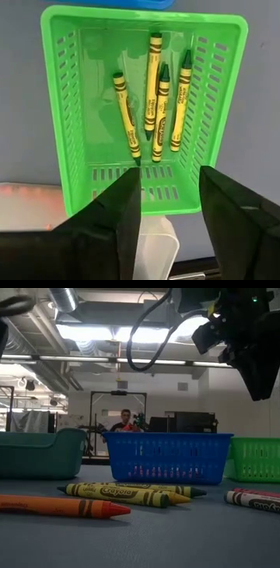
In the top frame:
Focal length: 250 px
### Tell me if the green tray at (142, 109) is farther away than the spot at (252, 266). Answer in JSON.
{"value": true}

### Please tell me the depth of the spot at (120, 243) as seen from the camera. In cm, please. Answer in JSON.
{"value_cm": 6.5}

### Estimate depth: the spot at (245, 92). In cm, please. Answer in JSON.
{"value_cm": 22.4}

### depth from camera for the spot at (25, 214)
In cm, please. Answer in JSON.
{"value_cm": 20.6}

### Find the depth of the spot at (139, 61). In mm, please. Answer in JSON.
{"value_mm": 196}

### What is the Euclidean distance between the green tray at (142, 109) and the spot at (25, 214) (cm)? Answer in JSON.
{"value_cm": 12.9}

